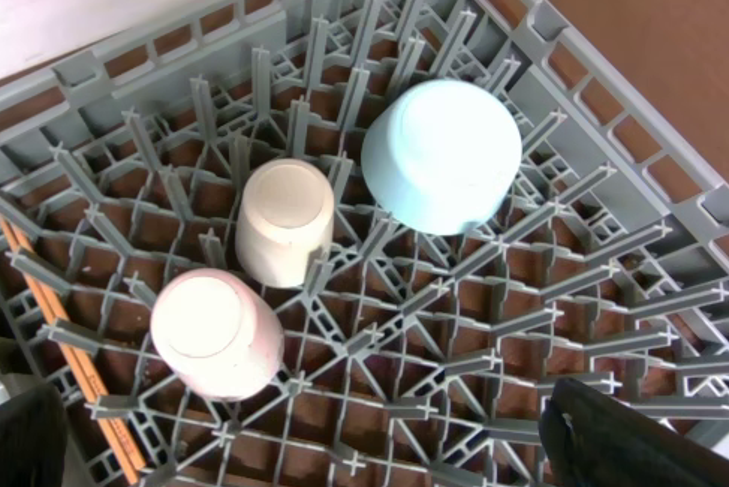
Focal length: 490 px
Prompt: The white cup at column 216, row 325 would end up on which side, left or right, if the picture were turned through 180°?
Response: right

Prompt: With sorted(objs, key=lambda o: o.x), would the white cup appear before or after a detection at the image's centre column?
Response: before

